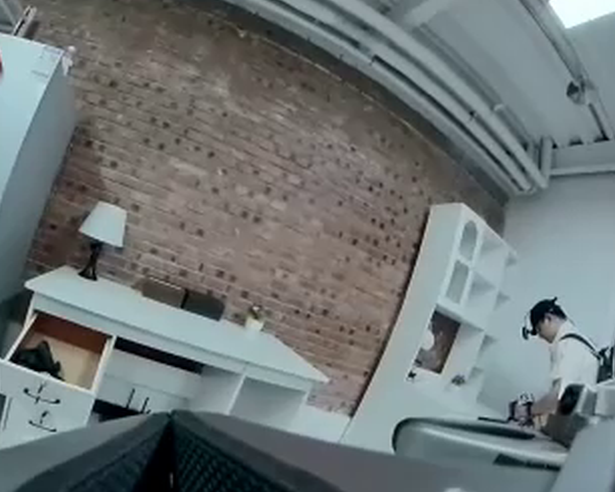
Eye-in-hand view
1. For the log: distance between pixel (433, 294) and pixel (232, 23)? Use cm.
Roughly 210.8 centimeters.
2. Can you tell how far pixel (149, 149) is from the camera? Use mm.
About 1395 millimeters.
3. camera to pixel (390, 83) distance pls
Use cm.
216.4 centimeters from the camera.
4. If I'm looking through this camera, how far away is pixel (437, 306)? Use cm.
The camera is 214.8 centimeters from pixel (437, 306).
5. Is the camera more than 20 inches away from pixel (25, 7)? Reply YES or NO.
YES
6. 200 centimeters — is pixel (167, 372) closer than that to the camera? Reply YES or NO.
YES
